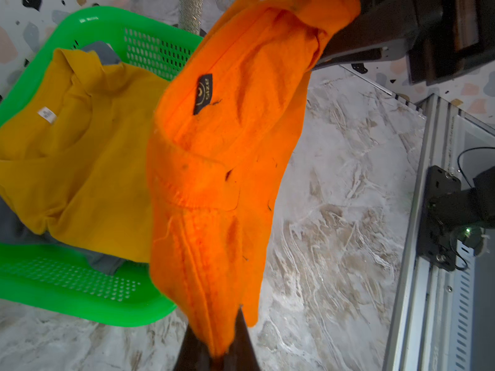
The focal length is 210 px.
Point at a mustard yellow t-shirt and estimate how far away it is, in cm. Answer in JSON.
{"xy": [69, 173], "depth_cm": 24.8}
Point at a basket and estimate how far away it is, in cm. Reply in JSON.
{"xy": [46, 277], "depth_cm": 22.0}
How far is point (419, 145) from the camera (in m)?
0.47
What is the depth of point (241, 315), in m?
0.08
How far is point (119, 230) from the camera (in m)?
0.24
